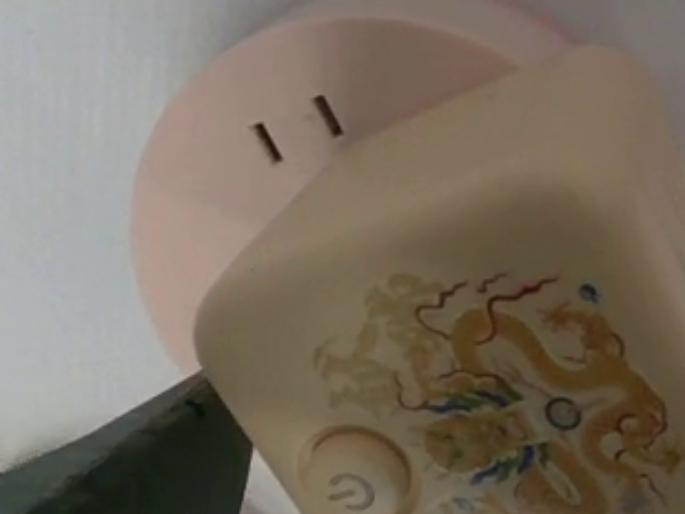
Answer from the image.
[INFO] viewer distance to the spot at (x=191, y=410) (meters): 0.126
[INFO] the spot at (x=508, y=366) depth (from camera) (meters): 0.102
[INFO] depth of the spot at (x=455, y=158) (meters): 0.110
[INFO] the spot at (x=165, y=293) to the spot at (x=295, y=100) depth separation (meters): 0.026
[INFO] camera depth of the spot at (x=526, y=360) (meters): 0.101
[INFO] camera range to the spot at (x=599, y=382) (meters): 0.099
